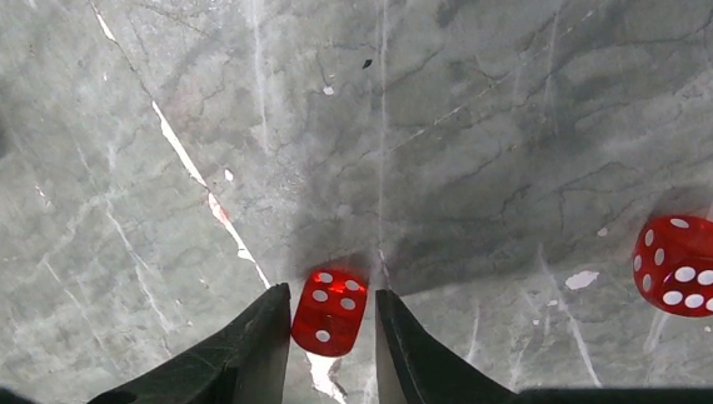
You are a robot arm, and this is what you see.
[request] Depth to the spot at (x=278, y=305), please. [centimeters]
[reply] Looks like 12.4 cm.
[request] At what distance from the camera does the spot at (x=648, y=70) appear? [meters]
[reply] I'd estimate 0.114 m.
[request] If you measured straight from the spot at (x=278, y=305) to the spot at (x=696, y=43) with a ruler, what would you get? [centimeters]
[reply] That's roughly 10.4 cm.
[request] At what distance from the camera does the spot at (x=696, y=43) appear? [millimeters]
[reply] About 110 mm.
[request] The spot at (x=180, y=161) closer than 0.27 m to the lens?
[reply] Yes.
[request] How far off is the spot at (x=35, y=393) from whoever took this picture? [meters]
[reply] 0.208 m.
